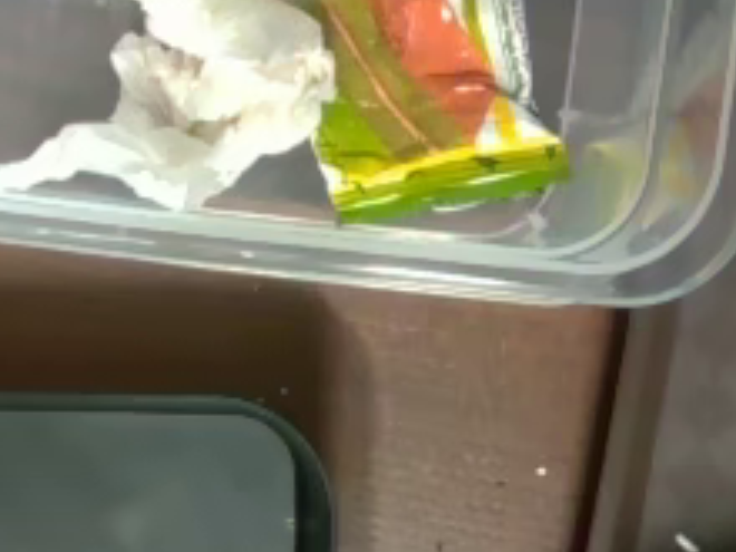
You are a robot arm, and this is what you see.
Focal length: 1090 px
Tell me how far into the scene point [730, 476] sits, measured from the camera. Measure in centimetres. 26.6 cm.
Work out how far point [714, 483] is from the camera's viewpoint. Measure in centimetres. 26.6 cm.
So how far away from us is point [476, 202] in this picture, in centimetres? 25.8 cm.
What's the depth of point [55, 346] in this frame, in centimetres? 26.6 cm.
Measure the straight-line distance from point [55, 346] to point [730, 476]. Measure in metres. 0.168 m.
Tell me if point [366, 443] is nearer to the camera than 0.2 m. No.
